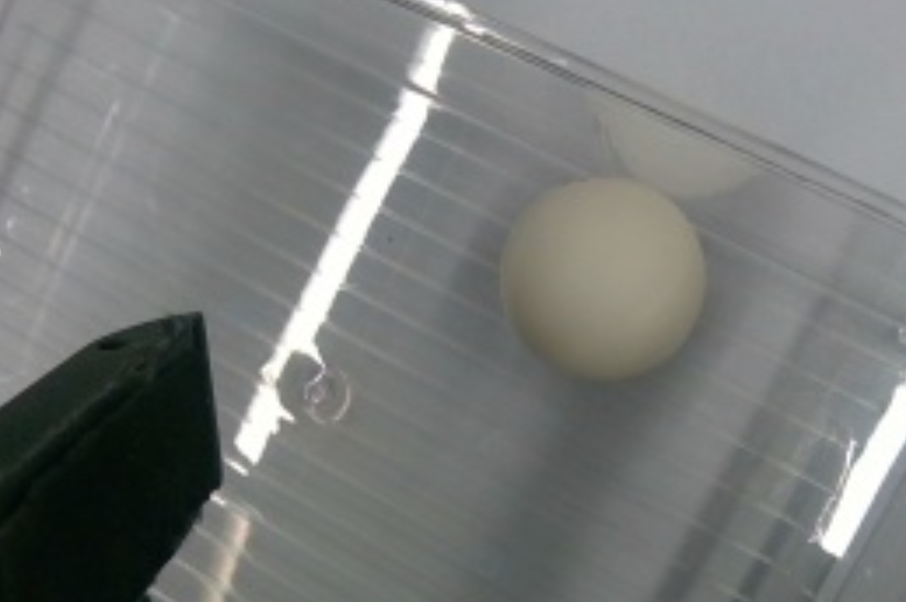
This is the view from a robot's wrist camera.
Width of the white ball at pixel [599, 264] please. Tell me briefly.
Close to 3.9 centimeters.

